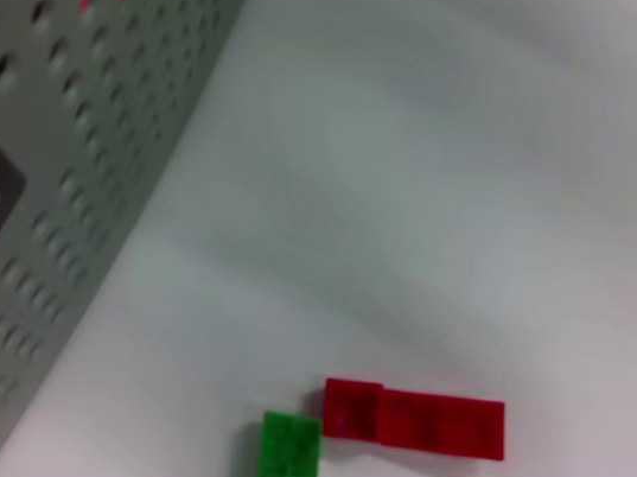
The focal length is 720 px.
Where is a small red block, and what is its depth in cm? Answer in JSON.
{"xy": [350, 402], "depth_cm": 19.9}
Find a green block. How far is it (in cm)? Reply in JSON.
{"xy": [290, 446], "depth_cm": 19.3}
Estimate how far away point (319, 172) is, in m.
0.229
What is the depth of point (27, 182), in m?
0.125
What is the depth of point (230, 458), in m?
0.201
